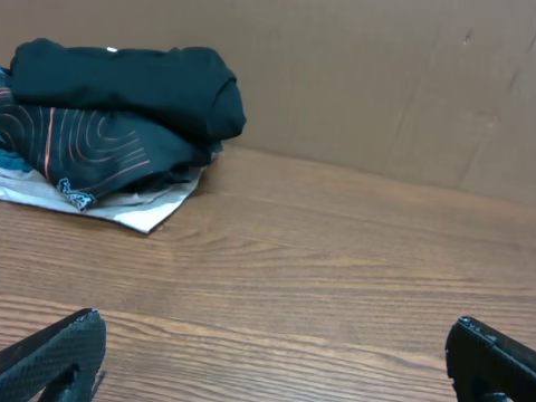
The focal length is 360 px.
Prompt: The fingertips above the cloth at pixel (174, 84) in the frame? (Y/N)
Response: N.

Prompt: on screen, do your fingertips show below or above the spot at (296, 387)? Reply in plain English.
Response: The fingertips appear above the spot at (296, 387) in the image.

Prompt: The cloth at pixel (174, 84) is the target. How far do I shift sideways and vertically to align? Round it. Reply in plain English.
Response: 11cm left and 2cm up.

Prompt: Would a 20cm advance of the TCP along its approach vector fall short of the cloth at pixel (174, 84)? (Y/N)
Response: Y

